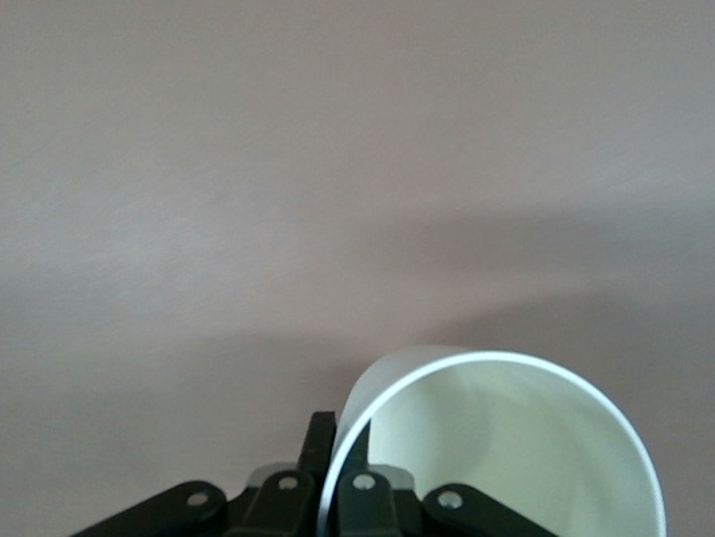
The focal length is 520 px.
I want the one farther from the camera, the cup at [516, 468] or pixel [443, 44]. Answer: pixel [443, 44]
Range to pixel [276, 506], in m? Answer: 0.11
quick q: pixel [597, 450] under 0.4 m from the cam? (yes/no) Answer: yes
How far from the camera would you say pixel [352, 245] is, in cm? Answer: 25
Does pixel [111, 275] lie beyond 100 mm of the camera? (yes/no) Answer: yes
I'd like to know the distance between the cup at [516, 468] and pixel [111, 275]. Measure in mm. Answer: 202
